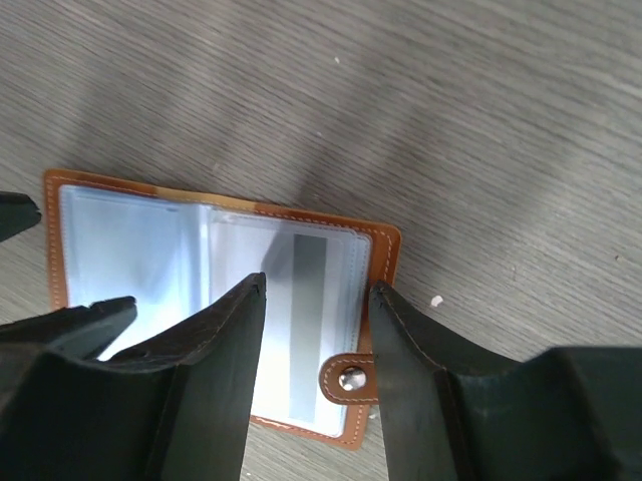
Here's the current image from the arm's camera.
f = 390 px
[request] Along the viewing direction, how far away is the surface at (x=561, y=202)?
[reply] 0.134 m
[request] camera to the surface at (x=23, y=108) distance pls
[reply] 0.176 m
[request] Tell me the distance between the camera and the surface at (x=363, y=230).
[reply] 0.152 m
